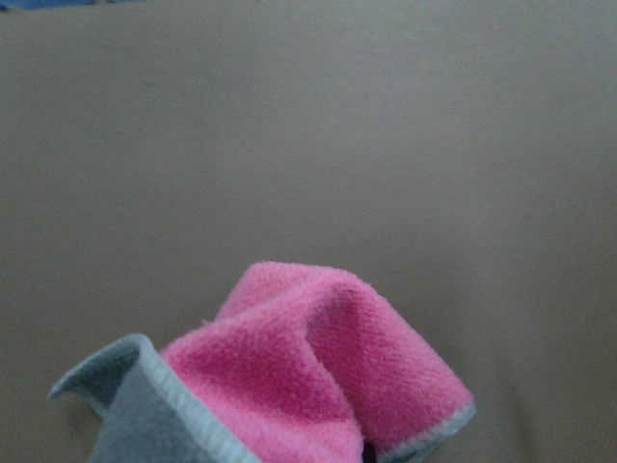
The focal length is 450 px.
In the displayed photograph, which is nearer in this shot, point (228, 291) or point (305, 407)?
point (305, 407)

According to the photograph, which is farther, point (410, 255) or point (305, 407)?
point (410, 255)

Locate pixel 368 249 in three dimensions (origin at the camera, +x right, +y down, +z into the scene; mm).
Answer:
(24, 8, 179)

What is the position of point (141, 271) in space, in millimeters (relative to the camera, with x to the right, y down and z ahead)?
(-66, 16, 174)

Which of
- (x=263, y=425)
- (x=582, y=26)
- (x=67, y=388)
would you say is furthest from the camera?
(x=582, y=26)

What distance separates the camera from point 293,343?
0.143 metres

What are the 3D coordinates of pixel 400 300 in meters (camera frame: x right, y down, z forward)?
(0.036, 0.028, 0.177)

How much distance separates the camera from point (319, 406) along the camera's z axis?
5.72 inches

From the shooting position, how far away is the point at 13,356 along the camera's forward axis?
16.9 cm

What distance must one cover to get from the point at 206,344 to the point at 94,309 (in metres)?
0.058

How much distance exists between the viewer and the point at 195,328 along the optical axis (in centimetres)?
17.3

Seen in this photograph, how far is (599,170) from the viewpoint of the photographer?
18.7 centimetres

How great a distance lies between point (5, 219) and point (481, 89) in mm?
200

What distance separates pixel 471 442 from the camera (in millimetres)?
172

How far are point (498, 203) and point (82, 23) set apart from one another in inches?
7.37

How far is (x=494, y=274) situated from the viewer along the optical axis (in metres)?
0.180

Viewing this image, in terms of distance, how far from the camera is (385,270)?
7.02 inches

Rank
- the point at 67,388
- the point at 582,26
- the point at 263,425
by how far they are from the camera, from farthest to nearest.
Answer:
1. the point at 582,26
2. the point at 67,388
3. the point at 263,425

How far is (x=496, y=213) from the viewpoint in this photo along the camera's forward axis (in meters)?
0.183

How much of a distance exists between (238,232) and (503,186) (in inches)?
4.34

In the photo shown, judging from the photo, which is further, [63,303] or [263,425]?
[63,303]

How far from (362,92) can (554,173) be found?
87 mm

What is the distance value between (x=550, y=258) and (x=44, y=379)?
8.06 inches
